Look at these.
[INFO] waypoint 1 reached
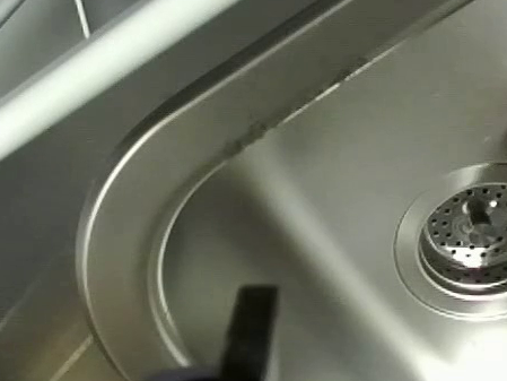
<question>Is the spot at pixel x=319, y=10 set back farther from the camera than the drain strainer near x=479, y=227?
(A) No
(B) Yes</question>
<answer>(A)</answer>
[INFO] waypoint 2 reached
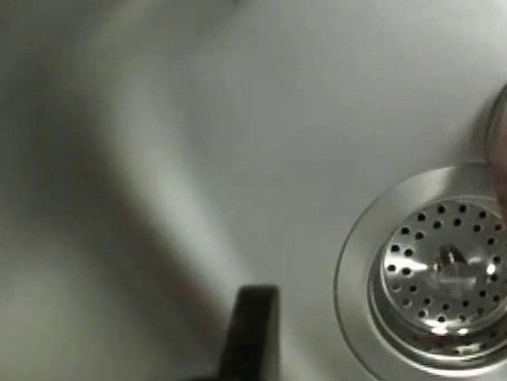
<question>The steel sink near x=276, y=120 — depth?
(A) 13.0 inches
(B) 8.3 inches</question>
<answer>(A)</answer>
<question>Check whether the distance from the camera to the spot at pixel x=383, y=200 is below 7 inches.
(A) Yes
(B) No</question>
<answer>(B)</answer>
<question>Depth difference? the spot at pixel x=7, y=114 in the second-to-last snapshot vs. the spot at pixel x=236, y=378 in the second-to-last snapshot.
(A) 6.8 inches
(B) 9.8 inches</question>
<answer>(A)</answer>
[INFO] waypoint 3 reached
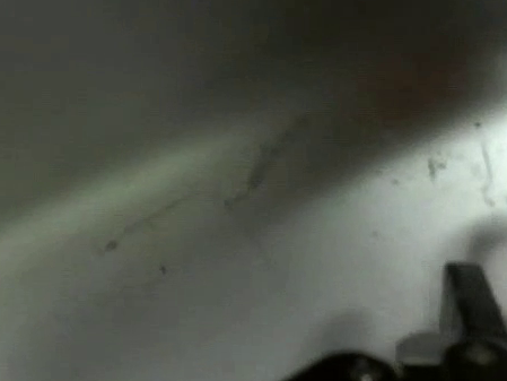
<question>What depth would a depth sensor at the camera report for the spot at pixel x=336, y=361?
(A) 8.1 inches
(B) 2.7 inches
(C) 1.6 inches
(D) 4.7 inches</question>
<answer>(D)</answer>
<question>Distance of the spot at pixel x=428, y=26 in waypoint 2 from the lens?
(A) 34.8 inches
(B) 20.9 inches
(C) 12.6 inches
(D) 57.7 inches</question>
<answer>(C)</answer>
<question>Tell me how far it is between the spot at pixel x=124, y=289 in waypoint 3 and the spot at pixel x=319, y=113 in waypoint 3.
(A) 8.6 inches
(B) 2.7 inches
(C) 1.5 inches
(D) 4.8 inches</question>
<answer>(B)</answer>
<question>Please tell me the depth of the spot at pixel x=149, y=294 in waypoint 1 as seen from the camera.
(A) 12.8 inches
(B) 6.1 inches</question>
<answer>(A)</answer>
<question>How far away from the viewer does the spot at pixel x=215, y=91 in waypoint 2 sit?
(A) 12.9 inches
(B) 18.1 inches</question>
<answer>(A)</answer>
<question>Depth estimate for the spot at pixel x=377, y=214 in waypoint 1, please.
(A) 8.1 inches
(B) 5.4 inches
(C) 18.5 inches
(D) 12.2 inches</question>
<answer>(C)</answer>
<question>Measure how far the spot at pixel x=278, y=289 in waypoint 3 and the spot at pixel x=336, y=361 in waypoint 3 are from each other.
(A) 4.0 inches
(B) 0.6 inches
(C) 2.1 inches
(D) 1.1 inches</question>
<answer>(A)</answer>
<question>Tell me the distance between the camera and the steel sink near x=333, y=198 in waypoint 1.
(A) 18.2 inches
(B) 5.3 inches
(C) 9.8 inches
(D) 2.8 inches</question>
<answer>(A)</answer>
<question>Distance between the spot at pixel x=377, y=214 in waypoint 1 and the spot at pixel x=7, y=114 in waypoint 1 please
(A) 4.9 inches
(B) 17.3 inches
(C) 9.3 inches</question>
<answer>(C)</answer>
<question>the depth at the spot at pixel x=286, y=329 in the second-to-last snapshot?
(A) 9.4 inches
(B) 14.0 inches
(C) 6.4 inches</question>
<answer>(B)</answer>
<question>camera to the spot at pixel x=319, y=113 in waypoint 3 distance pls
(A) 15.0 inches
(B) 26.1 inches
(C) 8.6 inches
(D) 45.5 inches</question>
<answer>(C)</answer>
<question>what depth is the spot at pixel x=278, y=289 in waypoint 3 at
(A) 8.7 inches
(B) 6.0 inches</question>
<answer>(A)</answer>
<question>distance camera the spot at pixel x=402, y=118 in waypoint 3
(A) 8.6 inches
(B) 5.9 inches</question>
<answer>(A)</answer>
